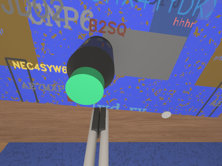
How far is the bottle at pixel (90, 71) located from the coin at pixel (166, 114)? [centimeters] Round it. 24 centimeters
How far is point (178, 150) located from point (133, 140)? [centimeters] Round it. 39 centimeters
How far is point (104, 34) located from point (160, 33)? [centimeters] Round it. 9 centimeters
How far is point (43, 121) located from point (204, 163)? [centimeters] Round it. 68 centimeters
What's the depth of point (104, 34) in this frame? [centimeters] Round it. Looks like 17 centimeters.
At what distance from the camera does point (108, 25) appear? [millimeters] 159 millimeters.
